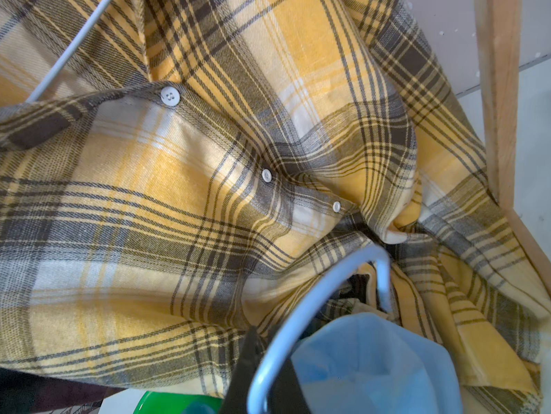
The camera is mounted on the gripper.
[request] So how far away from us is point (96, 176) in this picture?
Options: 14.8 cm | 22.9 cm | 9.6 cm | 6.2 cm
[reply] 14.8 cm
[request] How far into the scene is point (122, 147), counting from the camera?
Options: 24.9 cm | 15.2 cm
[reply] 15.2 cm
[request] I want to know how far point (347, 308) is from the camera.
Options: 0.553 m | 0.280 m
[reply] 0.280 m
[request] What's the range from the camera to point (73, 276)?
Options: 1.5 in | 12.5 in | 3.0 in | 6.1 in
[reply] 6.1 in
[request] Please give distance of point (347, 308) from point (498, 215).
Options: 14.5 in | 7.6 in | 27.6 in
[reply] 7.6 in
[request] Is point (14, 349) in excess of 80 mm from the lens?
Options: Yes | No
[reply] Yes
